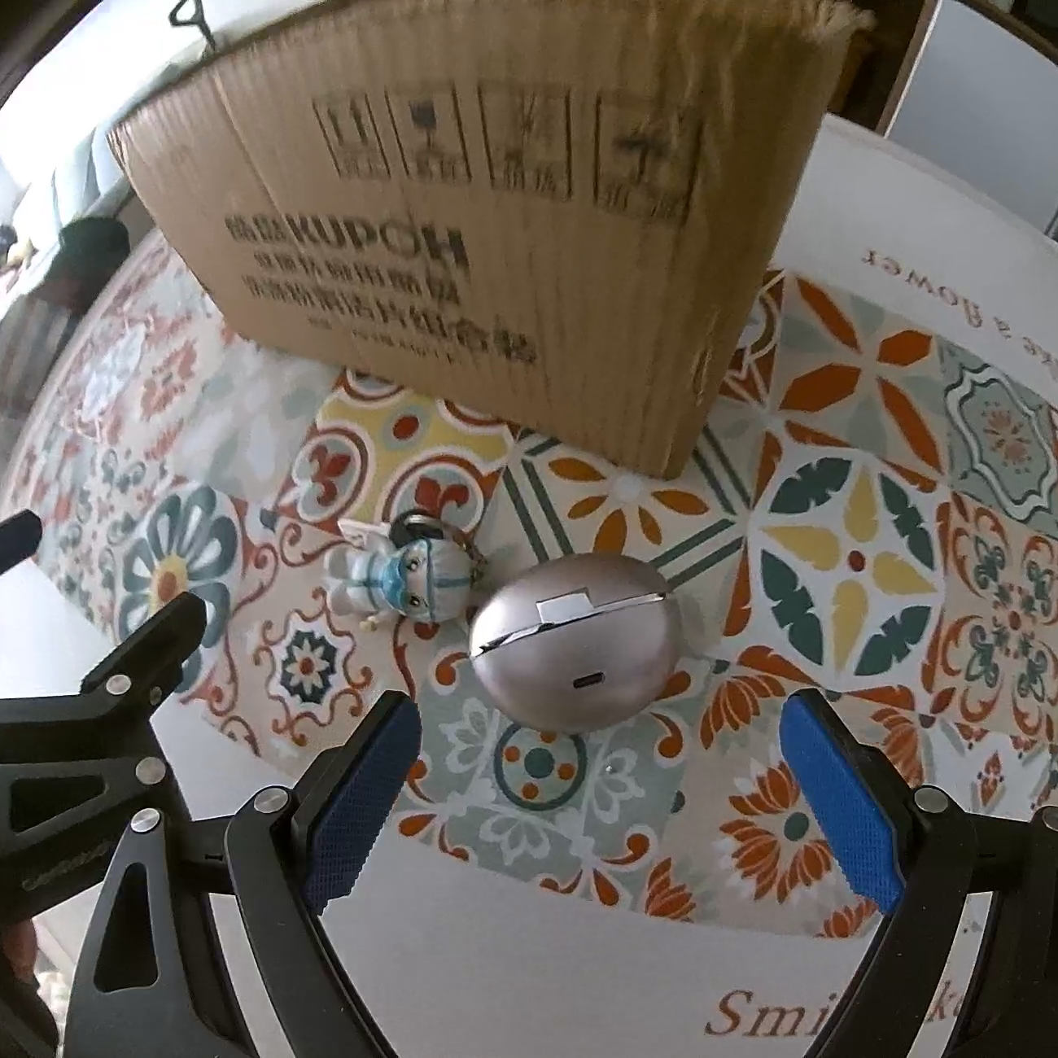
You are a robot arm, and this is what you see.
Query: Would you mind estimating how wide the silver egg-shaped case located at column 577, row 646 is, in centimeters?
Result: ~6.2 cm
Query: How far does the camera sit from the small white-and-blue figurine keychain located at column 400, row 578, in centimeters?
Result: ~14.2 cm
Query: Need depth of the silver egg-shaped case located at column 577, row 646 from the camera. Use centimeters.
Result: ~13.4 cm
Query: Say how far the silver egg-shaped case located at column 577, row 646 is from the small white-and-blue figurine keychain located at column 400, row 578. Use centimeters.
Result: ~5.7 cm
